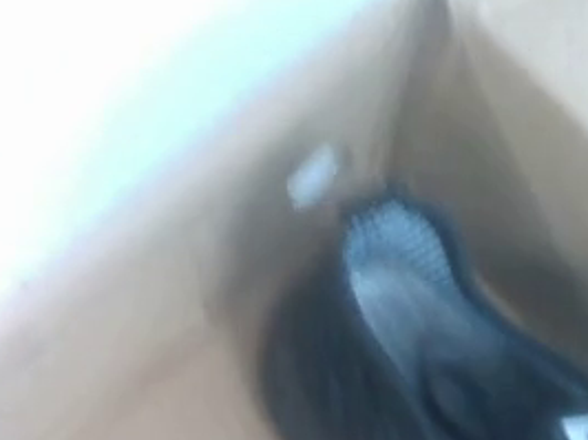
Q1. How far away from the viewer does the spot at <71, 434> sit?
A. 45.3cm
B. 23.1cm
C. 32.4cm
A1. A

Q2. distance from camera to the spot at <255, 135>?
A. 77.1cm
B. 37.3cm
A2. B

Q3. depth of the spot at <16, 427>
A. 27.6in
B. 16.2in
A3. B

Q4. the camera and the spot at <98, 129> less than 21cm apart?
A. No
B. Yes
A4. A

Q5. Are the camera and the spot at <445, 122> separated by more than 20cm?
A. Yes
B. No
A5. A

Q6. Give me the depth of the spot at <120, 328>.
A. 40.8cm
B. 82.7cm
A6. A

